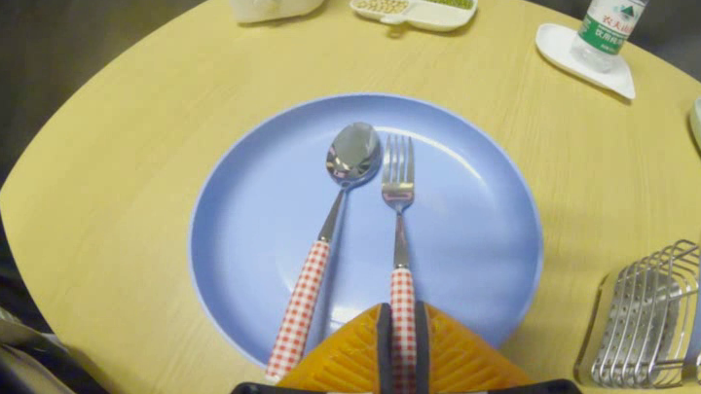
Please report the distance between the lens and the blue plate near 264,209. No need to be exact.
Roughly 0.22 m
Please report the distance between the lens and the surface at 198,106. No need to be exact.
Roughly 0.30 m
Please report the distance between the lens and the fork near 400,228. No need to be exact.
Roughly 0.19 m
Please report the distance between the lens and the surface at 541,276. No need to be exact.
Roughly 0.18 m
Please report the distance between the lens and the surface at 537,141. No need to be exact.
Roughly 0.23 m
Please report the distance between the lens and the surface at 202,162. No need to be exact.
Roughly 0.26 m
